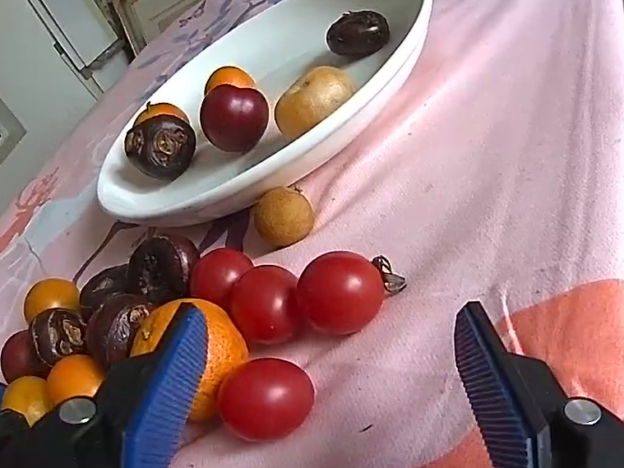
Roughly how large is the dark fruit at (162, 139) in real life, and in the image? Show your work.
Physical size ≈ 4.2 cm
Edges: (145, 174), (174, 116)
Size in the image = √((174 − 145)² + (174 − 116)²) = 65 px
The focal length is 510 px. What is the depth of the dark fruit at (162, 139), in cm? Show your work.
Distance from the camera = focal length × physical size ÷ size in the image = 510 × 4.2 ÷ 65 = 33.0 cm
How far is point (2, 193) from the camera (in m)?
1.212
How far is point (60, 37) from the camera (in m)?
1.427
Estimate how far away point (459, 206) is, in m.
0.195
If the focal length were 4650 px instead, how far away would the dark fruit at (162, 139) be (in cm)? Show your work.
Distance from the camera = focal length × physical size ÷ size in the image = 4650 × 4.2 ÷ 65 = 300.5 cm
